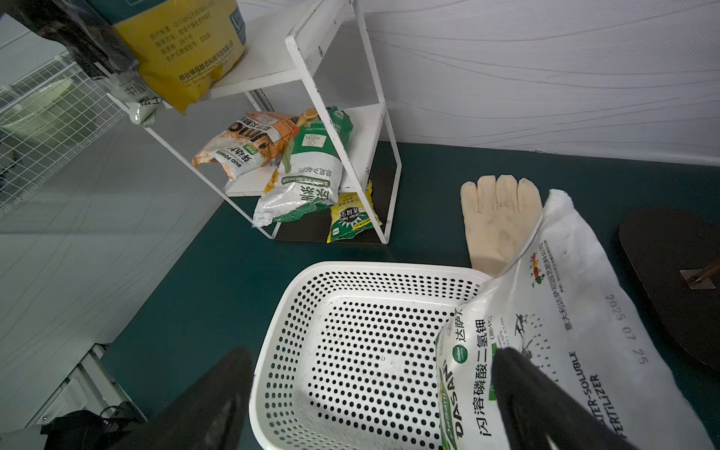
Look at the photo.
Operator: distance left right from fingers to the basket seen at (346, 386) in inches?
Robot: 1.4 inches to the left
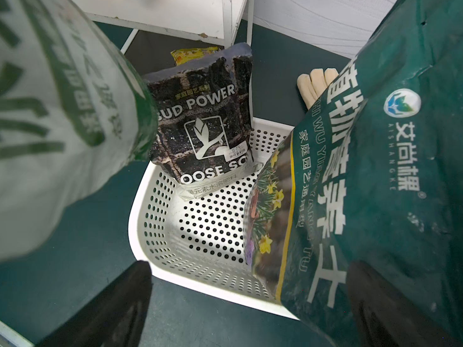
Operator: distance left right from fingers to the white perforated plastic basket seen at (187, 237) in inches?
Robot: 3.9 inches to the left
